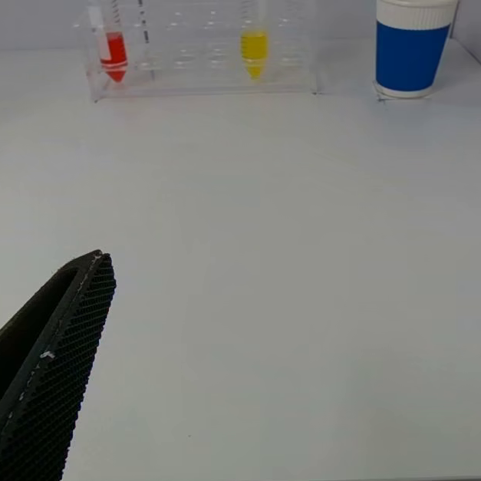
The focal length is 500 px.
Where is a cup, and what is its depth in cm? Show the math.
Pixel: (422, 28)
Endpoints: (376, 48), (443, 49)
Apparent size = sqrt((443 - 376)^2 + (49 - 48)^2) = 67 px
Real size: about 6.2 cm
Distance = focal length * real size / apparent size = 500 * 6.2 / 67 = 46.3 cm
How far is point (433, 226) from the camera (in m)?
0.344
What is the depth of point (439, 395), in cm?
24.4
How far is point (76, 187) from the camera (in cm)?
39.1
